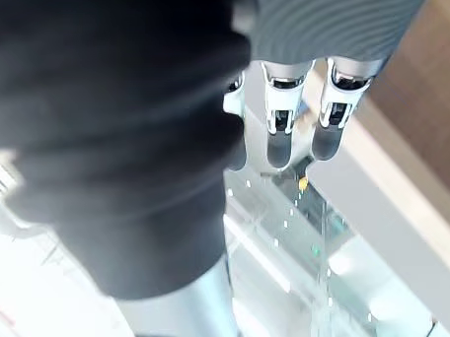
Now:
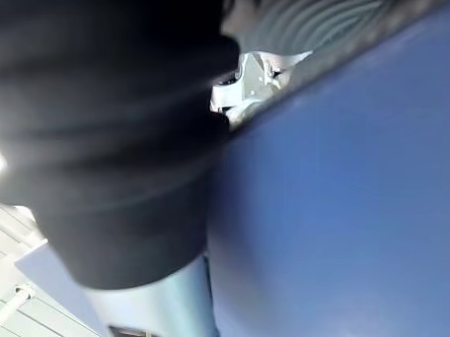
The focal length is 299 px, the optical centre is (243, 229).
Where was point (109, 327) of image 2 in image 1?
on the gripper
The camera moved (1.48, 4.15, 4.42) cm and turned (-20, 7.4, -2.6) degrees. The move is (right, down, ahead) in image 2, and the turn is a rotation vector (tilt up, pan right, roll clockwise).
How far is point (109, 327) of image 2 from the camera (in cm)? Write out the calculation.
Same point in image 1: it moves with the camera, so can't triangulate
Estimated depth ≈ 7.9 cm
